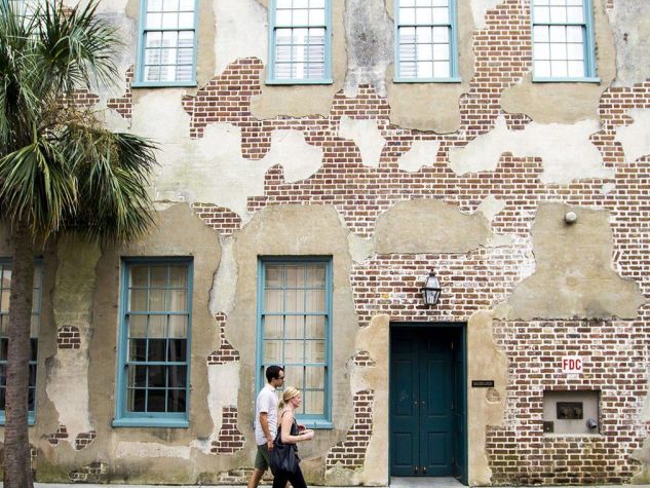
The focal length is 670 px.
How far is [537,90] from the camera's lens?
393 inches

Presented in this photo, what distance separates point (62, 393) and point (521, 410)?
6.63 m

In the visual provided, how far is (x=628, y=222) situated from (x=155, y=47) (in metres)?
7.70

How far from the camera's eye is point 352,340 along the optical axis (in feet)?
31.5

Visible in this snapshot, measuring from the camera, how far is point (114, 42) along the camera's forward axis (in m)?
10.0

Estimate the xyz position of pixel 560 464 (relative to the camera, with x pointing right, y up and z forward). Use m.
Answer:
(3.31, -3.10, 9.24)

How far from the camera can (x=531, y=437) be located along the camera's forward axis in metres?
9.33

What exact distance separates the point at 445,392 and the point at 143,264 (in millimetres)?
4962

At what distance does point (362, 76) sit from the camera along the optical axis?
10130 mm

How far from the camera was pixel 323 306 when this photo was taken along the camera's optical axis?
32.4 feet

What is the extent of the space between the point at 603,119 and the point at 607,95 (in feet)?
1.27

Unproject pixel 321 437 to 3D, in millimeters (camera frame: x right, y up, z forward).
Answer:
(-41, -2735, 9416)

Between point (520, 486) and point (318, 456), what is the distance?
9.30ft

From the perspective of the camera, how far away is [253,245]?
989cm

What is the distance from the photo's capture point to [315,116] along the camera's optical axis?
1011cm

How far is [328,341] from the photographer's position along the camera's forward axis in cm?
972

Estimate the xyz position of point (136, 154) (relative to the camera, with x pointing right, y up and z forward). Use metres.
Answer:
(-2.61, 1.23, 9.30)

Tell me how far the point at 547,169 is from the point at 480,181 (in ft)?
3.38
